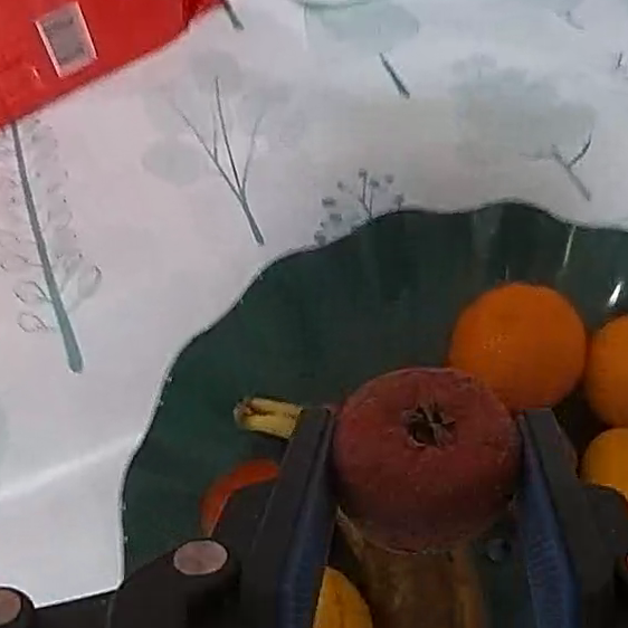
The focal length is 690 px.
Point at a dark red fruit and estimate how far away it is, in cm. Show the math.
Pixel: (426, 471)
Edges: (332, 458), (520, 458)
Apparent size = 520 - 332 = 188 px
Actual size ≈ 3.0 cm
Depth = focal length × actual size / apparent size = 690 × 3.0 / 188 = 11.0 cm
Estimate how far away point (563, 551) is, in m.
0.082
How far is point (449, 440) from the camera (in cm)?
10.5
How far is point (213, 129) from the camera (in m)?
0.308
